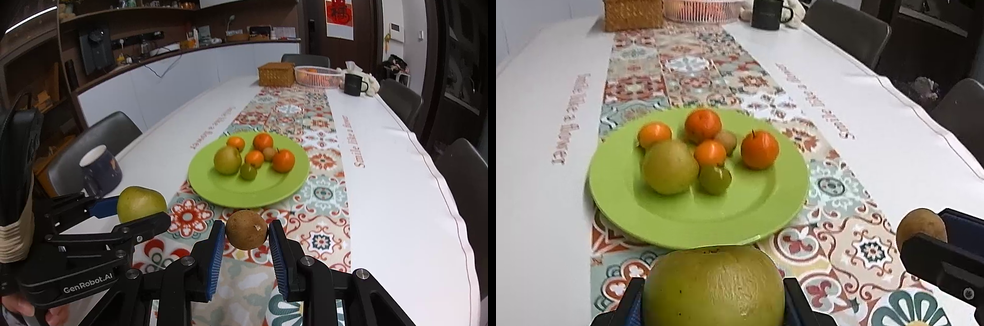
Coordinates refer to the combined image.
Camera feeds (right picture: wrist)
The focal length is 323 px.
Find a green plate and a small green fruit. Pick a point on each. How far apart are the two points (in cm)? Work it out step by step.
Green plate: at (770, 196), depth ≈ 30.1 cm
Small green fruit: at (715, 179), depth ≈ 29.4 cm
Difference across the image ≈ 5.3 cm
Depth difference = 30.1 - 29.4 = 0.7 cm
Total distance = √(difference across the image² + depth difference²) = √(5.3² + 0.7²) = 5.3 cm
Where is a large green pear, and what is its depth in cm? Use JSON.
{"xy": [714, 309], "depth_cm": 8.4}
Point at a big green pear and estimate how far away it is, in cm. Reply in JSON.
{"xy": [668, 167], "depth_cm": 27.5}
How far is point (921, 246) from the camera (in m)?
0.112
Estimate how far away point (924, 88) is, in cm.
183.2
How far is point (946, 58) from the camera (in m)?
1.834
